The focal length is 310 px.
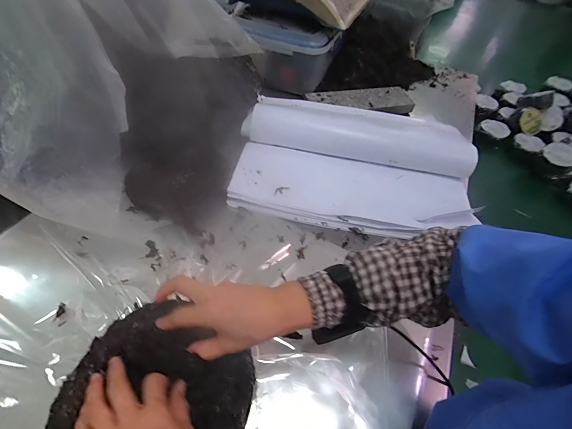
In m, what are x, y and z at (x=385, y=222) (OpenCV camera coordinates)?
(0.196, 0.017, 0.607)

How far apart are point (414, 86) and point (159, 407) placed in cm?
107.6

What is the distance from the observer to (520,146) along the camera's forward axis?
176.8 cm

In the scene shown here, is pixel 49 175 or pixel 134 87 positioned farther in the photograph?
pixel 134 87

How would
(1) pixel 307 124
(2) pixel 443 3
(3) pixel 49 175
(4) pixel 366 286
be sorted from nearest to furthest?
(4) pixel 366 286, (3) pixel 49 175, (1) pixel 307 124, (2) pixel 443 3

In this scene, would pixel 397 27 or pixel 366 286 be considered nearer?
pixel 366 286

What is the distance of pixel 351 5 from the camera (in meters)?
0.815

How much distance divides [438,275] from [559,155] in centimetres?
184.2

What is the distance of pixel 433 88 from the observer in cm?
101.7

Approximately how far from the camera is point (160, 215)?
1.834ft

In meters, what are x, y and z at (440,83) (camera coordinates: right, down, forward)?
(0.518, -0.440, 1.036)

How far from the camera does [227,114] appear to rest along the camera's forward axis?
718 mm

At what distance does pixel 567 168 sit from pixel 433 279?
1.801 metres

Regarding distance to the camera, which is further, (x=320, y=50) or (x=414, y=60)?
(x=414, y=60)

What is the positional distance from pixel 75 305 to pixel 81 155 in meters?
0.236

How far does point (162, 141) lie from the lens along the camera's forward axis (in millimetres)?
637

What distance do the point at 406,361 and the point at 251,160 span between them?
18.72 inches

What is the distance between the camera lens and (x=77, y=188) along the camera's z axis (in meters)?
0.407

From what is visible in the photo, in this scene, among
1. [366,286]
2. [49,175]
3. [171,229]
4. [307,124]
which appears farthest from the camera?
[307,124]

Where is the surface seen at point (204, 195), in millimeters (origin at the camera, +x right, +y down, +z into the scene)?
(-158, -36, 601)

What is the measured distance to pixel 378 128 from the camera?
726mm

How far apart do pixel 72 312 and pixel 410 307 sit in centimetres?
47.6

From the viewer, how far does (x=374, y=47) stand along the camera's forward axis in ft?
3.102
